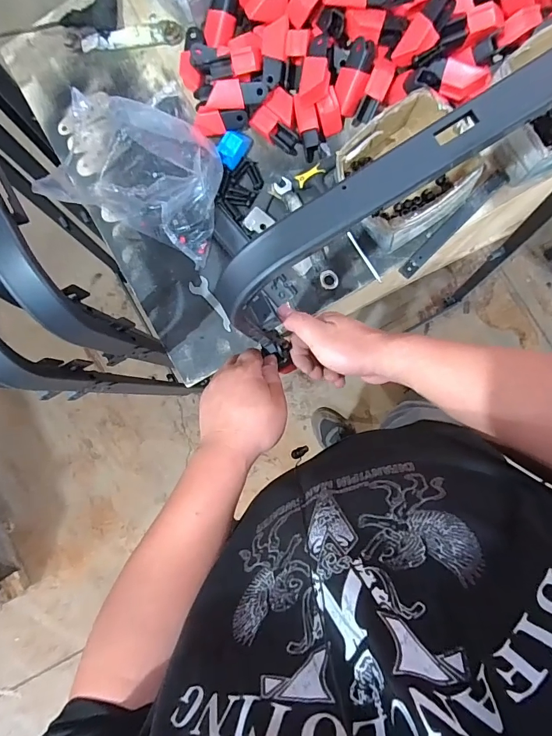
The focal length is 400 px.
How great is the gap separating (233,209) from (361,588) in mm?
531

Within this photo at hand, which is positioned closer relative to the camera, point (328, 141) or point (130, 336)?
point (130, 336)

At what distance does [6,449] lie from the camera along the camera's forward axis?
5.134ft

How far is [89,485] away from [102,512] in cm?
10.7

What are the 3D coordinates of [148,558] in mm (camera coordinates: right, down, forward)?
(-110, 164, 344)

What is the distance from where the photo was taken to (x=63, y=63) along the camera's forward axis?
638 mm

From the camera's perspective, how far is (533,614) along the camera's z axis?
0.184 meters

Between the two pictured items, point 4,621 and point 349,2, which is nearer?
point 349,2

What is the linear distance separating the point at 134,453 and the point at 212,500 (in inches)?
46.52

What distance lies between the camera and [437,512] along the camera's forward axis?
0.272 meters

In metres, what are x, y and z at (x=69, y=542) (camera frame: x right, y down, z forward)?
(-0.753, 0.636, 1.463)

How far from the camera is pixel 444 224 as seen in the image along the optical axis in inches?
21.75

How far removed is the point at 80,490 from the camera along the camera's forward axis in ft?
4.813

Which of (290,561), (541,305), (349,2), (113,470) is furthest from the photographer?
(113,470)

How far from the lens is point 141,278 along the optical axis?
24.59 inches

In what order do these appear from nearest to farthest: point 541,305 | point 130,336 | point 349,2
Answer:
point 130,336
point 349,2
point 541,305

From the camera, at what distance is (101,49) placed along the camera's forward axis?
0.624 meters

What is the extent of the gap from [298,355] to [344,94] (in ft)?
1.297

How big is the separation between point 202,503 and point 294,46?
59.6 cm

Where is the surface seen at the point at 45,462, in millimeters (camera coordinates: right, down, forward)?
(-845, 345, 1473)

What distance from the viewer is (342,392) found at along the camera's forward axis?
1347 mm

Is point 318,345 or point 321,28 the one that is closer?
point 318,345

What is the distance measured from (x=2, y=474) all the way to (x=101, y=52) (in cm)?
152.2
